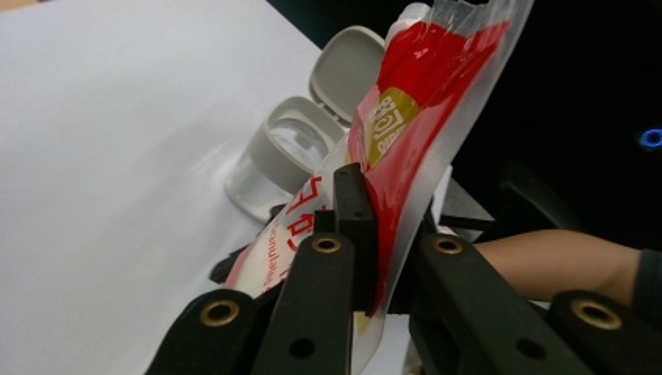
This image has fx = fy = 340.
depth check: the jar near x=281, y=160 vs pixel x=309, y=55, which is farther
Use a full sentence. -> Of the jar near x=281, y=160 and pixel x=309, y=55, the one farther from the camera is pixel x=309, y=55.
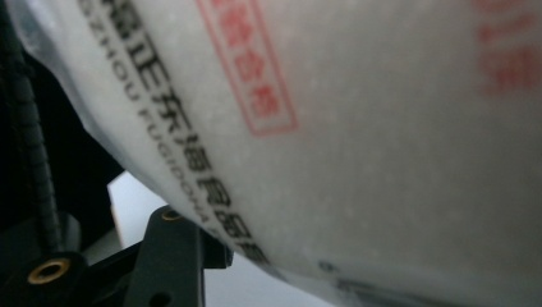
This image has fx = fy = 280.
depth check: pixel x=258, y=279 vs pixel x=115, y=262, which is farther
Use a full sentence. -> Of pixel x=258, y=279 and pixel x=115, y=262, the one farther from the camera is pixel x=258, y=279.
